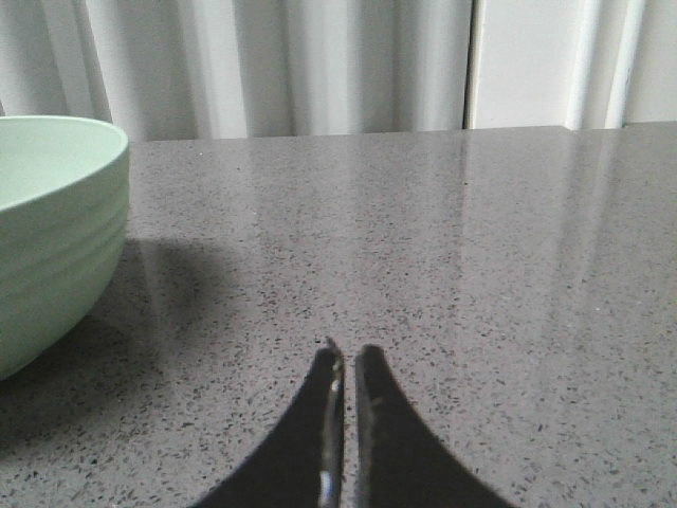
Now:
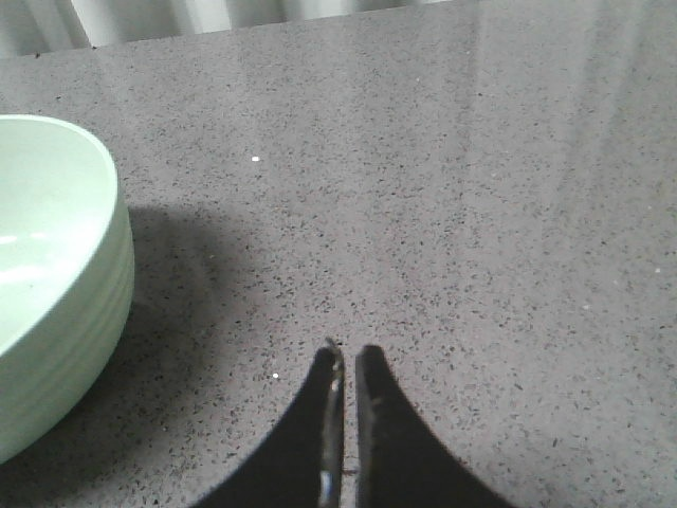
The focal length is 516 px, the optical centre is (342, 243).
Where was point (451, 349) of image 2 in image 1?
[431, 350]
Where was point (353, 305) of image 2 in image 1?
[335, 314]
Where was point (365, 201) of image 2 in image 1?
[354, 244]
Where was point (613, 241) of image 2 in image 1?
[593, 281]
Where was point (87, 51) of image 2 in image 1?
hidden
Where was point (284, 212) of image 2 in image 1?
[275, 248]
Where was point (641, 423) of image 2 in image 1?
[632, 416]
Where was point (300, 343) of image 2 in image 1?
[277, 340]
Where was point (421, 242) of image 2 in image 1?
[406, 273]
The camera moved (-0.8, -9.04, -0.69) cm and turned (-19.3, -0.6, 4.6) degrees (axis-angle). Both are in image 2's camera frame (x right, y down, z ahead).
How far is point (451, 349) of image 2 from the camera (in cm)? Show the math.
Match in image 1: (431, 350)
Lens distortion: small
Corrected for the turn = (431, 350) rotated by (19.3, 0.6, -4.6) degrees = (437, 167)
Parallax in y = 167 - 349 = -182 px
Pixels from centre = 167 - 243 = -76 px
Depth = (focal length · move down - pixels from centre · move ahead) / parallax = (516 · (-9.04) - (-76) · (-0.69)) / (-182) = (-4664.64 - 52.44) / (-182) = -4717.08 / (-182) = 25.9 cm
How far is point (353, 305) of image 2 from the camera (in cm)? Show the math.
Match in image 1: (335, 314)
Lens distortion: small
Corrected for the turn = (335, 314) rotated by (19.3, 0.6, -4.6) degrees = (339, 139)
Parallax in y = 139 - 305 = -166 px
Pixels from centre = 139 - 243 = -104 px
Depth = (focal length · move down - pixels from centre · move ahead) / parallax = (516 · (-9.04) - (-104) · (-0.69)) / (-166) = (-4664.64 - 71.76) / (-166) = -4736.4 / (-166) = 28.5 cm
